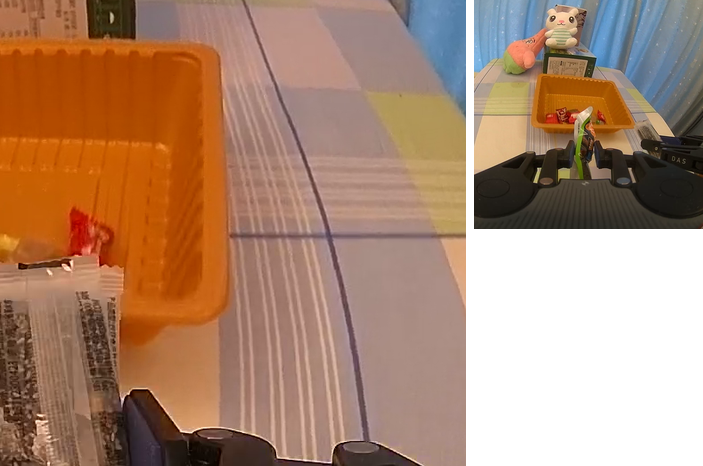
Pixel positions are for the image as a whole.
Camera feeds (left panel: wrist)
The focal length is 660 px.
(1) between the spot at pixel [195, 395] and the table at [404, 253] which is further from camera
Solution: The table at [404, 253]
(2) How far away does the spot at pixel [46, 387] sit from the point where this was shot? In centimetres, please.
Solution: About 13.4 centimetres
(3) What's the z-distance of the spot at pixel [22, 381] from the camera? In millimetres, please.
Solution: About 133 millimetres
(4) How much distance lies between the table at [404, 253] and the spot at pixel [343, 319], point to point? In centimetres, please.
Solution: About 7.0 centimetres
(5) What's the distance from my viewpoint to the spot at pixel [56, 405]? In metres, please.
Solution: About 0.132 metres
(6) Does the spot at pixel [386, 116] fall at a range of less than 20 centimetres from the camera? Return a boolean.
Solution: False
